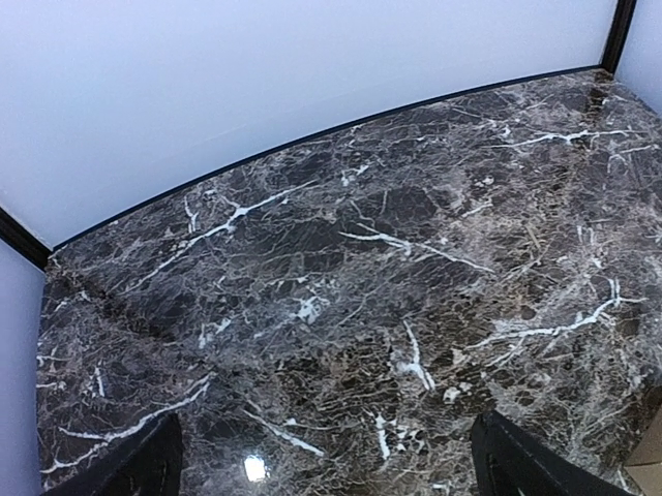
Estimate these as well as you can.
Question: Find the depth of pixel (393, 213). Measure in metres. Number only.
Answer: 0.395

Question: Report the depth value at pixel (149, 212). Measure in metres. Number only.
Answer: 0.474

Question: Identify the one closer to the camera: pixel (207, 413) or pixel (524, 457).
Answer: pixel (524, 457)

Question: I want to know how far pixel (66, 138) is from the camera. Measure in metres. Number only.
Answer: 0.379

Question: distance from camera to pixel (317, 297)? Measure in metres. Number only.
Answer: 0.356

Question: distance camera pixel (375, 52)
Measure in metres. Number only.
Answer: 0.434

